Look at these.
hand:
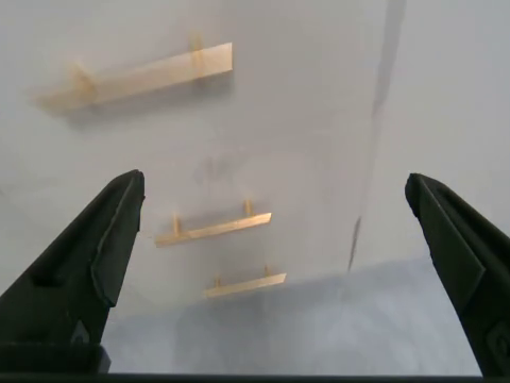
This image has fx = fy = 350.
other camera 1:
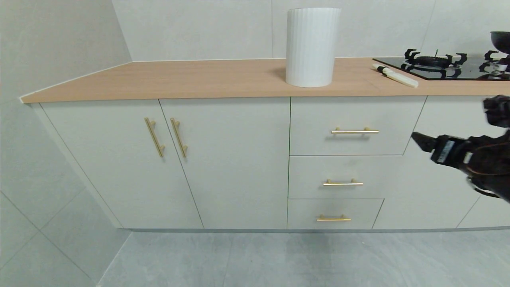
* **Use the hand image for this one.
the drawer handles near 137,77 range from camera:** 300mm
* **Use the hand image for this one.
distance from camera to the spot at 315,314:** 808mm
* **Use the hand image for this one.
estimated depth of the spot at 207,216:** 486mm
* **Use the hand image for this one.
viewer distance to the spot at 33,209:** 413mm
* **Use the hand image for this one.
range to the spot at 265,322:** 817mm
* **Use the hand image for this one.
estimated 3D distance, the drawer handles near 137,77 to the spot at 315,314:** 682mm
